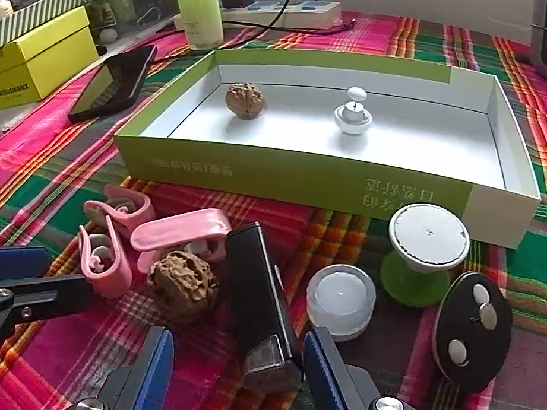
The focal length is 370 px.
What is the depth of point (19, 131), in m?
0.364
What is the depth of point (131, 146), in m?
0.213
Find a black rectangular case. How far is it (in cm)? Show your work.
Position in the image: (259, 305)
Opposite edges: (233, 313), (285, 304)
Apparent size = √((285 - 233)² + (313 - 304)²) = 53 px
True size ≈ 1.9 cm
Depth = focal length × true size / apparent size = 370 × 1.9 / 53 = 13.3 cm
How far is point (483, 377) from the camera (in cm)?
10.7
